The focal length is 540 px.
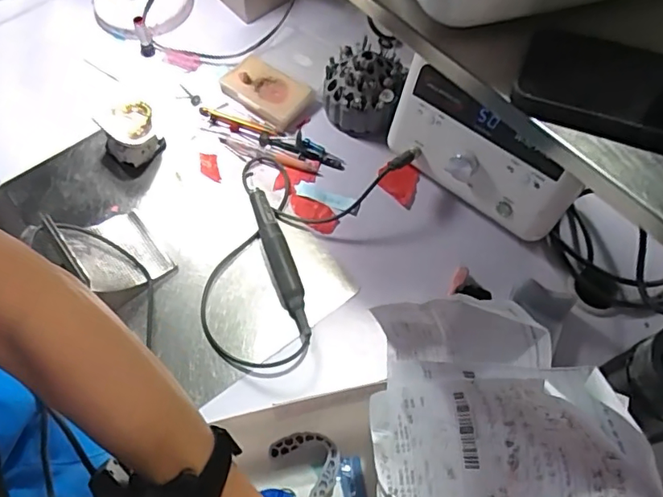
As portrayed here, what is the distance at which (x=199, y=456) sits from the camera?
1.121ft

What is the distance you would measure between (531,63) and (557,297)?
259 mm

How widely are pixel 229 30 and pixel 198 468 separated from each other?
0.685m

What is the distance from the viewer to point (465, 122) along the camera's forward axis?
0.597m

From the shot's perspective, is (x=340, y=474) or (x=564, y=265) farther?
(x=564, y=265)

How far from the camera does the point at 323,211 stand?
0.664 m

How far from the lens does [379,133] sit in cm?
71.6

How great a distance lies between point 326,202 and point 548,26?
31.1 centimetres

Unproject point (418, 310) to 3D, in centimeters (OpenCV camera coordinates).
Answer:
(6.4, 4.7, 41.3)

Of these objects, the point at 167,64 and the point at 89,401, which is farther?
the point at 167,64

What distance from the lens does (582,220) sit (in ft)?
2.215

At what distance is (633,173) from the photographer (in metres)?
0.411

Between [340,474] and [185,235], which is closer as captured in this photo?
[340,474]

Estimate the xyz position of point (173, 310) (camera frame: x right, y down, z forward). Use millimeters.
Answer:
(-178, 69, 595)

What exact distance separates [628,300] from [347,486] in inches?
14.38

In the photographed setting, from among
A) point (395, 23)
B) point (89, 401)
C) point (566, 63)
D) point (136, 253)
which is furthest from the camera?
point (136, 253)

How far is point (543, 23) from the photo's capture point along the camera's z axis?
456mm

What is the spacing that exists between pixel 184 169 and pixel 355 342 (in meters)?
0.319

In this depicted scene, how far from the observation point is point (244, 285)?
0.610 meters

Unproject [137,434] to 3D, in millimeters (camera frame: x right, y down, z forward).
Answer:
(-114, 110, 307)

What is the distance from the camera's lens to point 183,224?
70.3cm

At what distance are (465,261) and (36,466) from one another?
45.8 centimetres

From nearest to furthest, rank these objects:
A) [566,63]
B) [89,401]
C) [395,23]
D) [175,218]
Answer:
[89,401], [566,63], [395,23], [175,218]
